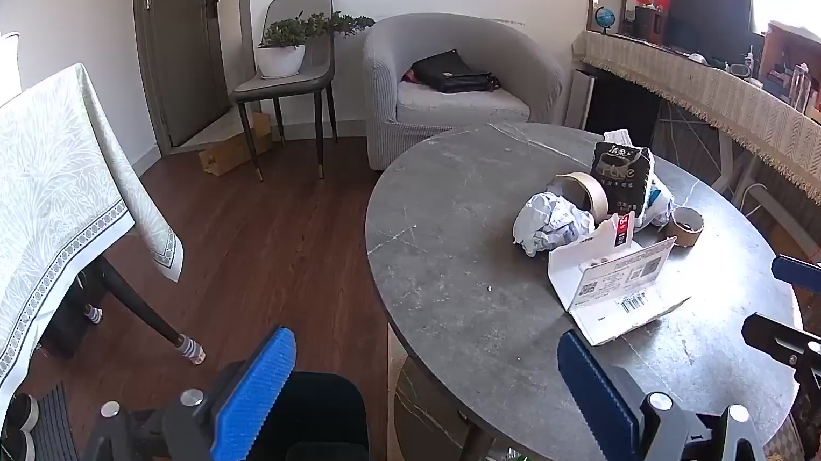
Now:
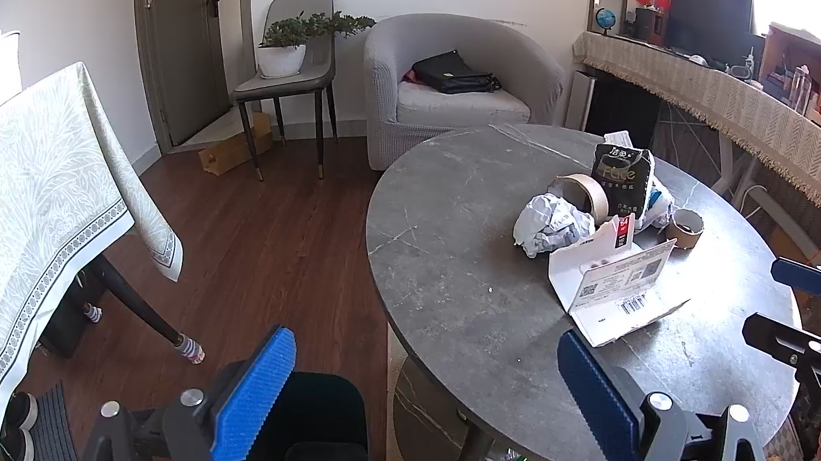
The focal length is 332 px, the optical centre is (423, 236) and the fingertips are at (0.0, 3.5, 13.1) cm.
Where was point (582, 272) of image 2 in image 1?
[581, 270]
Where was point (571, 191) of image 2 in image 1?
[571, 189]
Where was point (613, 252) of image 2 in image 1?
[613, 250]
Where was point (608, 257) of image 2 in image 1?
[607, 255]
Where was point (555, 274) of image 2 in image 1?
[554, 272]
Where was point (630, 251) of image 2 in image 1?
[629, 249]
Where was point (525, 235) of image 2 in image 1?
[525, 234]
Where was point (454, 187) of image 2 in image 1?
[454, 186]
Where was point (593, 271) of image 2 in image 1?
[593, 269]
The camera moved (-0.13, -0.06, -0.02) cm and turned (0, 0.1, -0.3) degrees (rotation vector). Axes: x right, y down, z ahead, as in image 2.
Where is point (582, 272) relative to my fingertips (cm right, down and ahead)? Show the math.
Same point in image 1: (581, 270)
Lens distortion: small
Corrected for the turn = (581, 270) rotated by (0, -0.1, 0.3) degrees = (580, 271)
Parallax in x = 580 - 582 = -2 px, too small to triangulate
Estimated depth: about 20.8 cm
Right of the camera: about 10.9 cm
Down from the camera: about 2.5 cm
From the fingertips = (right, down, depth) - fingertips = (10.9, 2.5, 20.8) - (0.0, 3.5, 13.1) = (10.9, -1.0, 7.7) cm
Would closing now pinch that exact spot? no
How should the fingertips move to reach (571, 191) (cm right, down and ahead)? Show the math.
Same point in image 1: (571, 189)
Lens distortion: small
Corrected for the turn = (571, 189) rotated by (0, -0.1, 0.3) degrees = (571, 190)
Parallax in y = 190 - 191 = -1 px, too small to triangulate
Estimated depth: about 25.5 cm
Right of the camera: about 12.3 cm
Down from the camera: about -3.8 cm
From the fingertips = (right, down, depth) - fingertips = (12.3, -3.8, 25.5) - (0.0, 3.5, 13.1) = (12.3, -7.3, 12.4) cm
Would closing now pinch that exact spot? no
